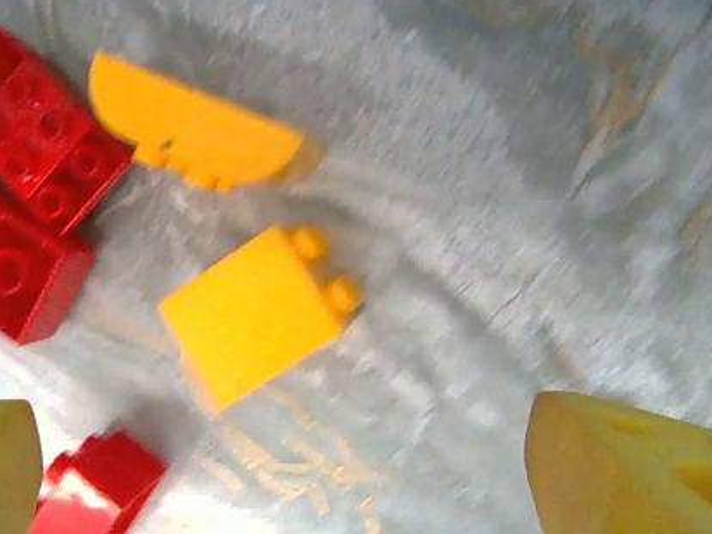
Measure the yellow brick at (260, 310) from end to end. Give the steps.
Actual size ≈ 4.4 cm
Endpoints: (183, 362), (327, 266)
Size in the image = √((327 − 183)² + (362 − 266)²) = 173 px
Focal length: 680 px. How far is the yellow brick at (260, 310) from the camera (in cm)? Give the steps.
Distance from the camera = focal length × actual size ÷ size in the image = 680 × 4.4 ÷ 173 = 17.3 cm
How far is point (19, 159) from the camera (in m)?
0.20
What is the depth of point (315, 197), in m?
0.20
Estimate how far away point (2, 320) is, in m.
0.20
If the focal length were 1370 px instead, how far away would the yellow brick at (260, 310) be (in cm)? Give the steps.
Distance from the camera = focal length × actual size ÷ size in the image = 1370 × 4.4 ÷ 173 = 34.8 cm
